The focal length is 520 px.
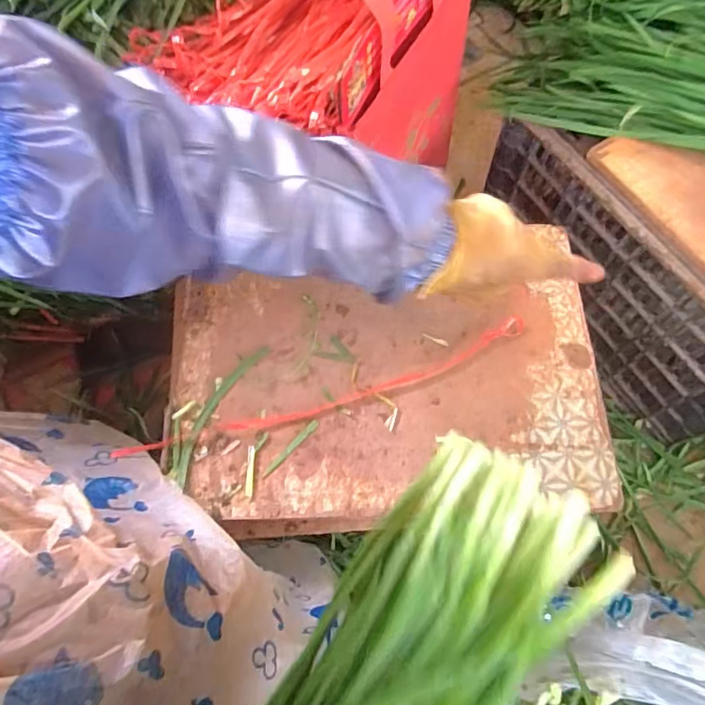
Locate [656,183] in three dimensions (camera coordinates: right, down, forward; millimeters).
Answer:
(346, -192, 596)

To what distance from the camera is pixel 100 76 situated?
245mm

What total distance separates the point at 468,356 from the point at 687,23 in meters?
0.48

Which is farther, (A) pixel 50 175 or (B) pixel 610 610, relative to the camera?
(B) pixel 610 610

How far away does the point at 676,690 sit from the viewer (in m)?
0.39

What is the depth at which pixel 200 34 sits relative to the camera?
0.46 m

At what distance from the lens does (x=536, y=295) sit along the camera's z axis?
1.853 feet

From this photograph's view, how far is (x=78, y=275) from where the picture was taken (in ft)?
1.00

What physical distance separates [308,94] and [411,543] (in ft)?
1.17

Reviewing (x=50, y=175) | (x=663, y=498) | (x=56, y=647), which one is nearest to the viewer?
(x=50, y=175)

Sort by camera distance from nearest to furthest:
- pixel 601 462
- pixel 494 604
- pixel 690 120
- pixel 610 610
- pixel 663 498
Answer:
pixel 494 604
pixel 610 610
pixel 601 462
pixel 690 120
pixel 663 498

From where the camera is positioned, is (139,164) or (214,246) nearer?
(139,164)

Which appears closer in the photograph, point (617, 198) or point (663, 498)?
point (617, 198)

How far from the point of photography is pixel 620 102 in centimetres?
60.7

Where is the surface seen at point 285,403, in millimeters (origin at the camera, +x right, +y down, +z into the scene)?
(-68, 51, 533)

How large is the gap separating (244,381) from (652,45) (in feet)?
2.01

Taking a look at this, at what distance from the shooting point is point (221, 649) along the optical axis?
0.32m

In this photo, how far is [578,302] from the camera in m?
0.56

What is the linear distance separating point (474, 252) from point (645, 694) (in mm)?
351

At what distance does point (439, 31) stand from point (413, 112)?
85mm

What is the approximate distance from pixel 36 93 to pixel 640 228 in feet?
1.95

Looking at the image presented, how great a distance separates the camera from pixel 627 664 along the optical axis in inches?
15.94

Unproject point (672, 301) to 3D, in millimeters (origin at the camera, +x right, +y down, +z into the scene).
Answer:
(374, -60, 613)
